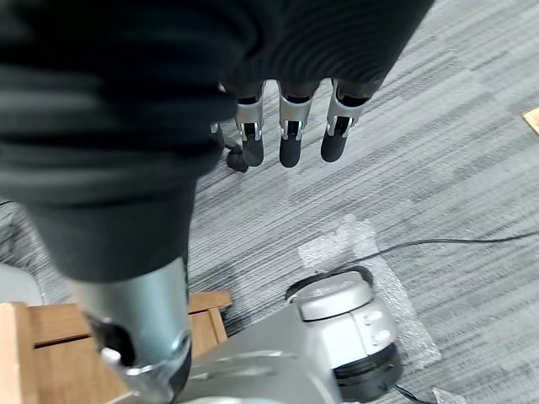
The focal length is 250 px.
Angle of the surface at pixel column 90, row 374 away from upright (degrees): 4
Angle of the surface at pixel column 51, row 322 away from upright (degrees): 7
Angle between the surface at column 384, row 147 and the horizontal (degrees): 0
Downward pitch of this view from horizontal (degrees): 69
